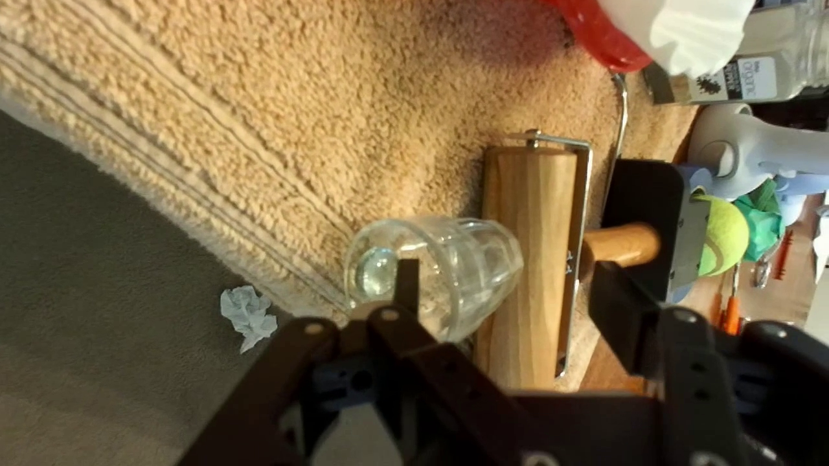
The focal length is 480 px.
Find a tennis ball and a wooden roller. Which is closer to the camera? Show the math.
Tennis ball: pixel (721, 236), depth ≈ 34.6 cm
Wooden roller: pixel (530, 213), depth ≈ 19.8 cm
Comparison: 19.8 < 34.6
Answer: wooden roller
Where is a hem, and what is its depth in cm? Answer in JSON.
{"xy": [194, 200], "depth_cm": 14.5}
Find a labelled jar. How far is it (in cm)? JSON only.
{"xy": [751, 70], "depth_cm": 27.9}
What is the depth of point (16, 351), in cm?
72.6
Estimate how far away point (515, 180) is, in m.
0.20
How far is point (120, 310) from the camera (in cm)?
80.7
